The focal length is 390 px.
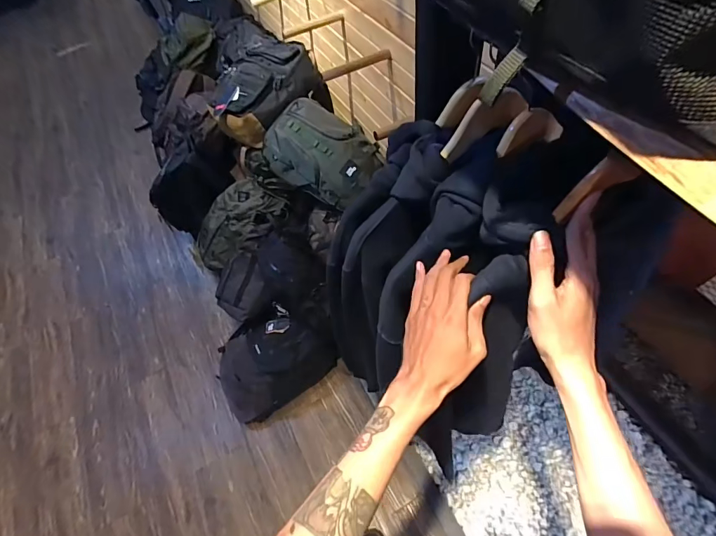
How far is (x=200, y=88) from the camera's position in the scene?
2.000 m

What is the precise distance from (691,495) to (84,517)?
6.388 ft

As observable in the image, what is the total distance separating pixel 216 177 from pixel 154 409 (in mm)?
1123

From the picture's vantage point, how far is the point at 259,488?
1.358 m

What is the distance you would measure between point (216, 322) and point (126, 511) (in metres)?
0.723

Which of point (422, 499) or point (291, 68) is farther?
point (291, 68)

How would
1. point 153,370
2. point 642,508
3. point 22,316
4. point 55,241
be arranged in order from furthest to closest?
point 55,241 → point 22,316 → point 153,370 → point 642,508

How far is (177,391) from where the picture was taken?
1.557 m

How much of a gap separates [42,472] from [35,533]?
19.4 cm

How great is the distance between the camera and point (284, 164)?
1393mm

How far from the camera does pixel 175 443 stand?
4.895 feet

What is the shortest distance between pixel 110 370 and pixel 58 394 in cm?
19.8

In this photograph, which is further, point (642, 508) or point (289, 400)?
point (289, 400)

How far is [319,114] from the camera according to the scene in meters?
1.362

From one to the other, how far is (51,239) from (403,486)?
7.209 ft

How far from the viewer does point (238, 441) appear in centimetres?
143.4

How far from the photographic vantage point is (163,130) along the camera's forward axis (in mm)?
2041

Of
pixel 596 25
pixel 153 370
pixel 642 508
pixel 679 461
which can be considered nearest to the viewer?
pixel 596 25

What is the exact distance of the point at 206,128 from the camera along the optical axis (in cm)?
195.6

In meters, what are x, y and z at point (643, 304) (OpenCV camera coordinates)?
(0.946, 0.122, 1.307)

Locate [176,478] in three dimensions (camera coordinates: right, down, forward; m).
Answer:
(-0.640, 0.742, 1.390)

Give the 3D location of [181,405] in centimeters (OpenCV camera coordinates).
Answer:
(-69.1, 54.0, 154.2)

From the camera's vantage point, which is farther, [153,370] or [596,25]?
[153,370]
